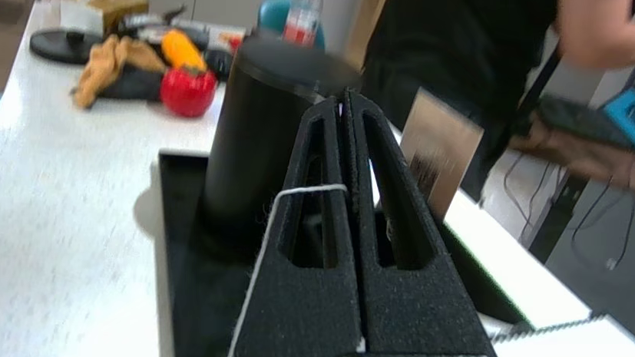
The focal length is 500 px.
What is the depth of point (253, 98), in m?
0.407
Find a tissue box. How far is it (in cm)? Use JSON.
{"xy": [93, 16], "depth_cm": 86.3}
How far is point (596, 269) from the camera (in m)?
1.401
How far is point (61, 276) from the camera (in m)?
0.389
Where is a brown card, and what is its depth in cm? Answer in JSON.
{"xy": [441, 135], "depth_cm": 49.5}
